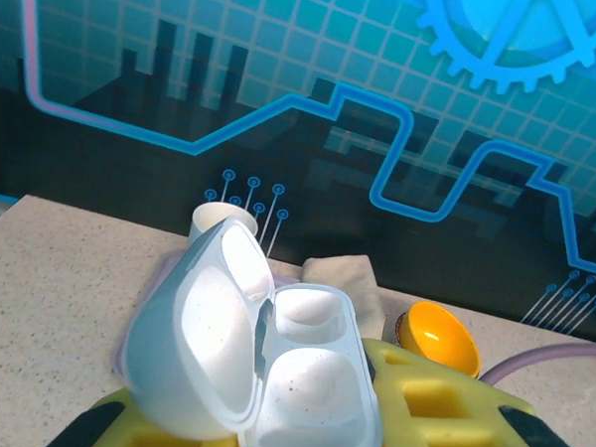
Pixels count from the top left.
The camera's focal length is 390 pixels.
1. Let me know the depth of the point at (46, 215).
around 55.0 cm
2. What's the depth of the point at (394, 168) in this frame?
around 55.2 cm
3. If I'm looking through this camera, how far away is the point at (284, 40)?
around 45.9 cm
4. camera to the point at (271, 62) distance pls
around 47.3 cm
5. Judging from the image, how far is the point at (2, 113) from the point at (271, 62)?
around 36.1 cm
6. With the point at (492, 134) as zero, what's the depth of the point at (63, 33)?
around -7.1 cm
